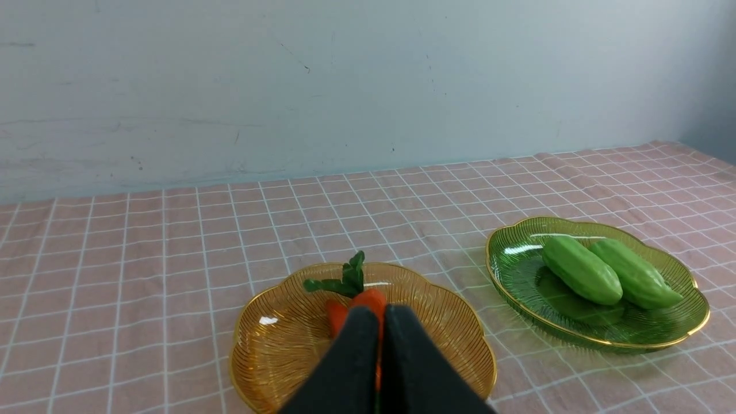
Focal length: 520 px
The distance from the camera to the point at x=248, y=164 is eighty-one centimetres.
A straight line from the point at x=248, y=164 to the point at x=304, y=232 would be seventeen centimetres long.
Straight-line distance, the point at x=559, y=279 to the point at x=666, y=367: fifteen centimetres.
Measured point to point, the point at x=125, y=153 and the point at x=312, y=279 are thirty-seven centimetres apart.
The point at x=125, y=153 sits seventy-four centimetres from the camera.
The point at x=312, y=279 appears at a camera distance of fifty-seven centimetres.
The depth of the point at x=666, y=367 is fifty-six centimetres.
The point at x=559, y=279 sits sixty-six centimetres from the camera.
